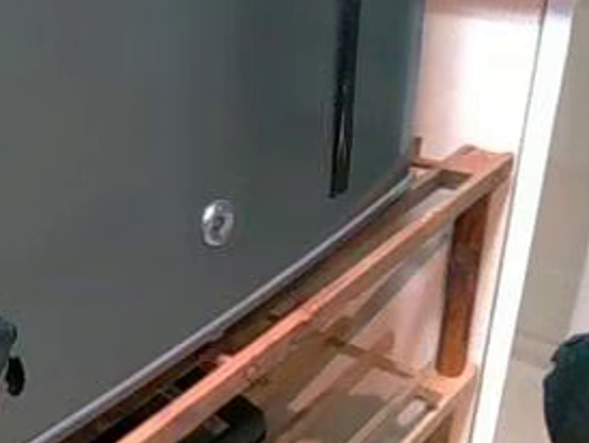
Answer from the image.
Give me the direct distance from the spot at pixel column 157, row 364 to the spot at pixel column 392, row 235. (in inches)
7.9 inches
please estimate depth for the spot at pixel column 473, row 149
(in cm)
62.9 centimetres
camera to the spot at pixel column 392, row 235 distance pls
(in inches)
20.6 inches
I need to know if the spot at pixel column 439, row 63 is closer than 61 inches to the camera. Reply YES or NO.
YES
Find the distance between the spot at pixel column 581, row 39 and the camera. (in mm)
603 millimetres
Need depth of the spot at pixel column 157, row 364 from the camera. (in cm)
37.0 centimetres
